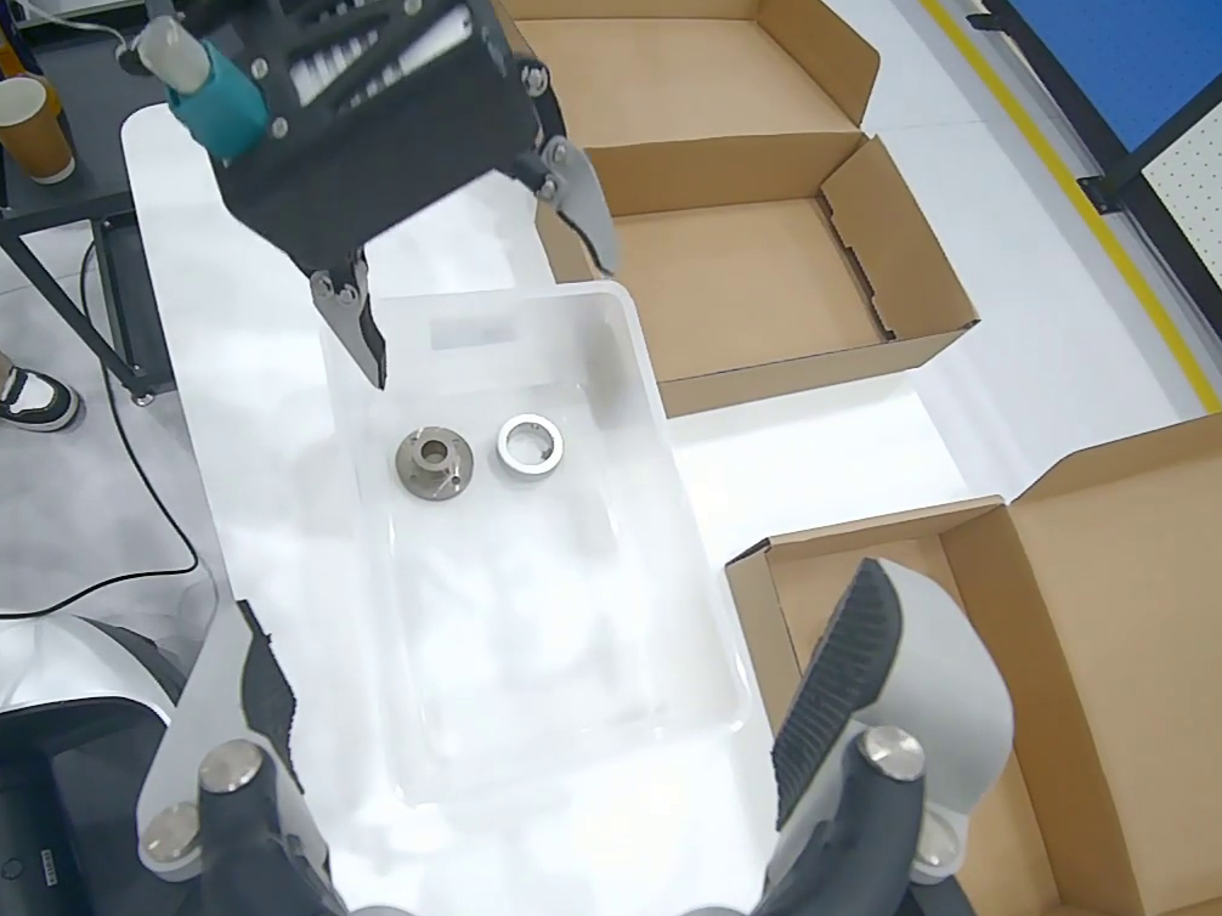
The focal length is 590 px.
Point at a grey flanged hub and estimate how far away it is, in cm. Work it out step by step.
Location: (430, 465)
Edges: (395, 464), (473, 464)
Apparent size = 473 - 395 = 78 px
Real size ≈ 5.5 cm
Depth = focal length × real size / apparent size = 590 × 5.5 / 78 = 41.6 cm
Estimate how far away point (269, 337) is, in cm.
42.9
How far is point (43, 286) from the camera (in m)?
0.79
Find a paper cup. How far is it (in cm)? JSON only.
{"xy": [24, 128], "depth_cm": 58.8}
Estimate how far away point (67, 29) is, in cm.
72.8
